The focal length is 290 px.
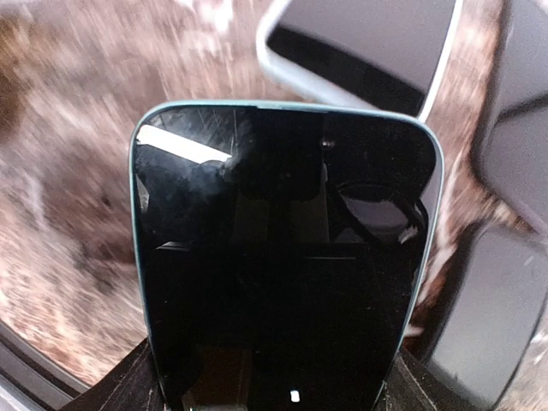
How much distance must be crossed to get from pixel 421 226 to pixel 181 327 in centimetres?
6.5

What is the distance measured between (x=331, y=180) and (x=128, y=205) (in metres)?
0.089

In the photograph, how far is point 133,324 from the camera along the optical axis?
11.4 centimetres

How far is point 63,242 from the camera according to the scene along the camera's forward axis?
0.372 feet

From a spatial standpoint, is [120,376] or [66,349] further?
[66,349]

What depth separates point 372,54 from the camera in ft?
0.331

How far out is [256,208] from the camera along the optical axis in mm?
62

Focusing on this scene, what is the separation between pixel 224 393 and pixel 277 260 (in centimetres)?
4.7

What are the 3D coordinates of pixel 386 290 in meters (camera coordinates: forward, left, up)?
(0.066, -0.030, -0.021)

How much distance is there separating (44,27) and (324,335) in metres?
0.199

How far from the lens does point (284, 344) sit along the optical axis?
70mm

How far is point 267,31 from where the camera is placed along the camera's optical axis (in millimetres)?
101

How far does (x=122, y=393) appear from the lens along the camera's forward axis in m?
0.058

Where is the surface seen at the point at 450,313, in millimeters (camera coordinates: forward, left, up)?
(106, -82, -47)

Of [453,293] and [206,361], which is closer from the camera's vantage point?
[206,361]

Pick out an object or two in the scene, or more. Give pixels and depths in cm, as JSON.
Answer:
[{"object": "flat phone", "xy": [282, 258], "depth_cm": 6.5}]

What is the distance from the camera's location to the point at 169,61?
0.112 m
